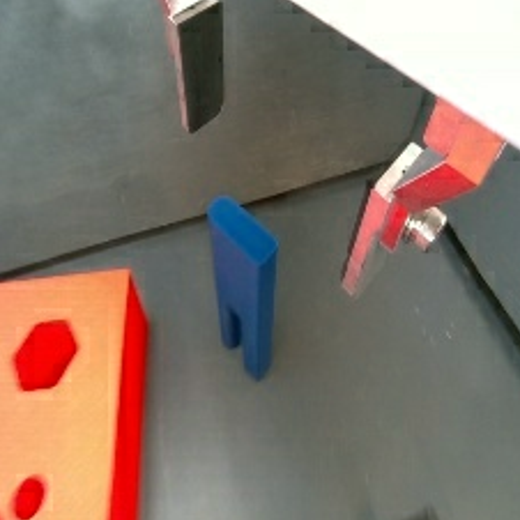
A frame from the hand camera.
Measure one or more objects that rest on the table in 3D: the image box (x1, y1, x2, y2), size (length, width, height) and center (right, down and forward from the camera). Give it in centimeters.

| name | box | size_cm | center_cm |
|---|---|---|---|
| blue plastic block | [207, 196, 278, 380] | [3.9, 1.7, 10.0] | [-1.0, 2.0, 21.5] |

